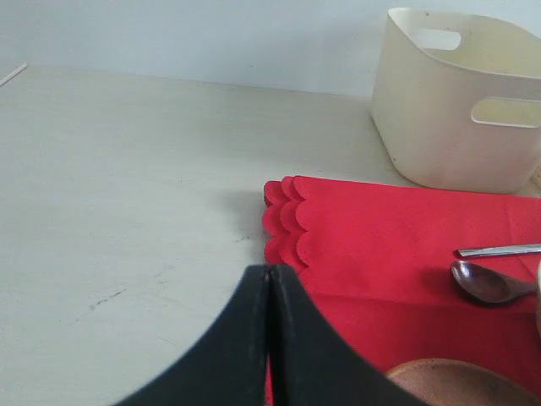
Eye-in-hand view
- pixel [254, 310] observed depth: 0.09 metres.
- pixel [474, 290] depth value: 0.34 metres.
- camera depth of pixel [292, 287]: 0.10 metres.
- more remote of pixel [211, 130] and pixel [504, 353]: Pixel [211, 130].
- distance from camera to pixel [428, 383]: 0.28 metres.
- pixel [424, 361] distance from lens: 0.28 metres.
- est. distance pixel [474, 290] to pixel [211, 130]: 0.35 metres.
